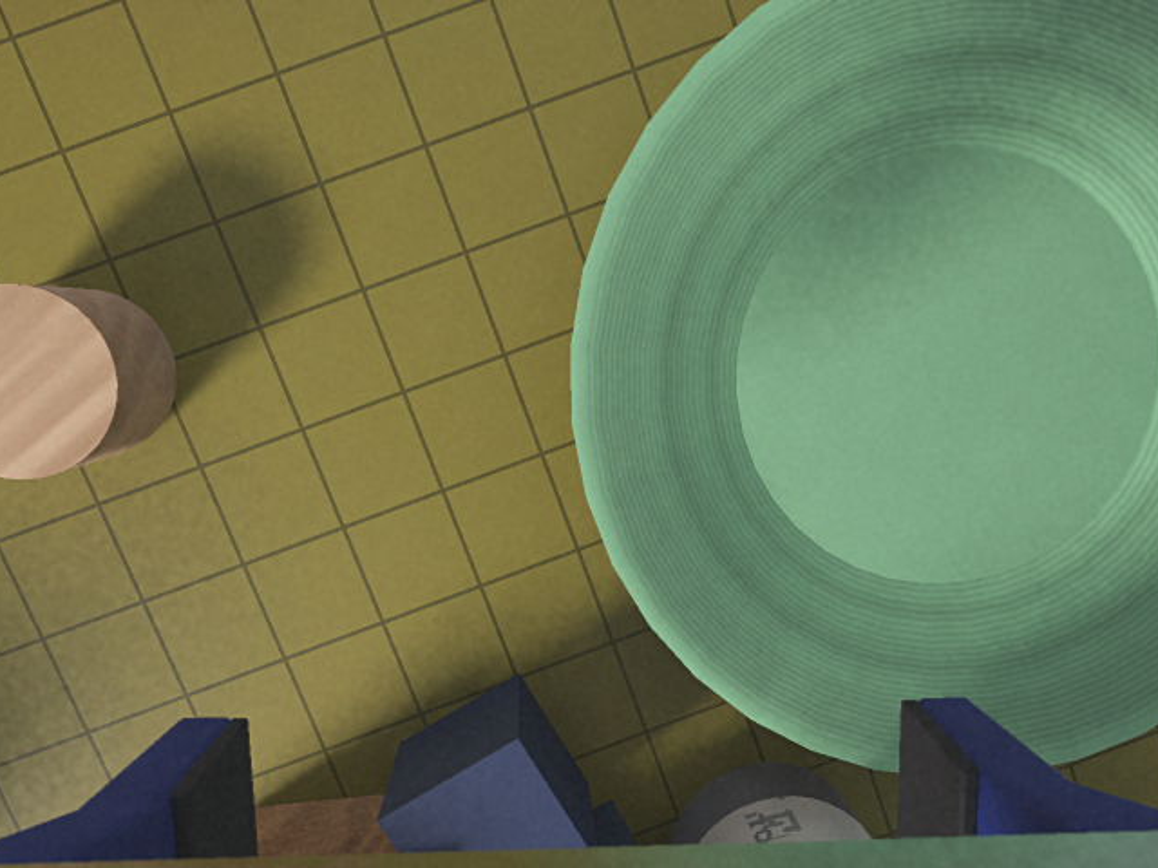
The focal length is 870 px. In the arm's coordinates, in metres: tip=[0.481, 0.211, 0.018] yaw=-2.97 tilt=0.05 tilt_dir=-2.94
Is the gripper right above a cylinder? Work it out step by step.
Cylinder: at (42, 378)
Going straight down, the gripper lands at: (556, 597)
Error right in the image ≈ -0.093 m
Error up in the image ≈ 0.054 m
Image right, in the arm's axes = (cos(yaw), sin(yaw)) = (cos(-2.97), sin(-2.97)) = (-0.985, -0.171)
Image up, in the arm's axes = (-sin(yaw), cos(yaw)) = (0.171, -0.985)
Move = error right × image right + error up × image up = -0.093 × (-0.985, -0.171) + 0.054 × (0.171, -0.985) = (0.101, -0.037) m
Goal = tip + move = (0.481, 0.211) + (0.101, -0.037) = (0.582, 0.174) m
Length of the move = √(0.101² + (-0.037)²) = 0.108 m
Lined up (within 0.02 m)? 0.108 ≥ 0.02, so no
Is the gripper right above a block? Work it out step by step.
Block: at (487, 782)
Going straight down, the gripper lands at: (556, 597)
Error right in the image ≈ -0.015 m
Error up in the image ≈ -0.026 m
Image right, in the arm's axes = (cos(yaw), sin(yaw)) = (cos(-2.97), sin(-2.97)) = (-0.985, -0.171)
Image up, in the arm's axes = (-sin(yaw), cos(yaw)) = (0.171, -0.985)
Move = error right × image right + error up × image up = -0.015 × (-0.985, -0.171) + (-0.026) × (0.171, -0.985) = (0.010, 0.028) m
Goal = tip + move = (0.481, 0.211) + (0.010, 0.028) = (0.491, 0.239) m
Length of the move = √(0.010² + 0.028²) = 0.030 m
Lined up (within 0.02 m)? 0.030 ≥ 0.02, so no
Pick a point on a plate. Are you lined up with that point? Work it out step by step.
Plate: at (974, 362)
Going straight down, the gripper lands at: (556, 597)
Error right in the image ≈ 0.094 m
Error up in the image ≈ 0.052 m
Image right, in the arm's axes = (cos(yaw), sin(yaw)) = (cos(-2.97), sin(-2.97)) = (-0.985, -0.171)
Image up, in the arm's axes = (-sin(yaw), cos(yaw)) = (0.171, -0.985)
Move = error right × image right + error up × image up = 0.094 × (-0.985, -0.171) + 0.052 × (0.171, -0.985) = (-0.084, -0.067) m
Goal = tip + move = (0.481, 0.211) + (-0.084, -0.067) = (0.397, 0.144) m
Length of the move = √((-0.084)² + (-0.067)²) = 0.107 m
Lined up (within 0.02 m)? 0.107 ≥ 0.02, so no
